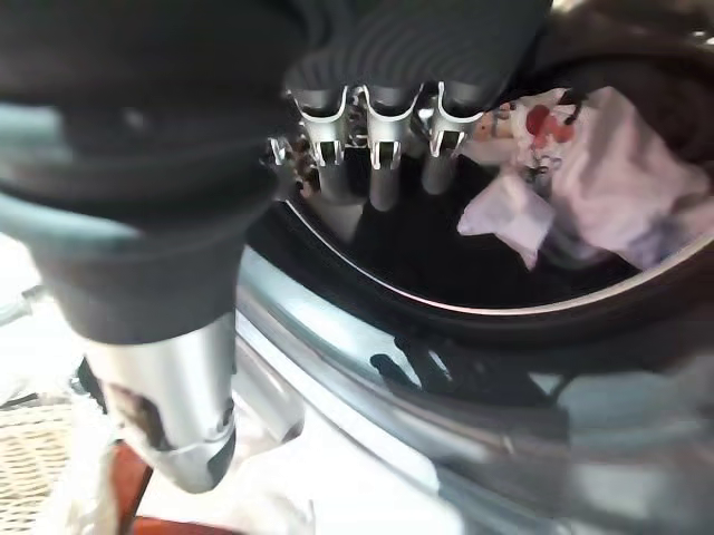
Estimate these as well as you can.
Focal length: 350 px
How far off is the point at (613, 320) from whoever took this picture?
210 millimetres
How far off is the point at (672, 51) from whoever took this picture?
230 millimetres
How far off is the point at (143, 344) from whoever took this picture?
71 millimetres
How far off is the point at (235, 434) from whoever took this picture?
94 millimetres
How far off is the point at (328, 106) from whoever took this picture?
130 millimetres
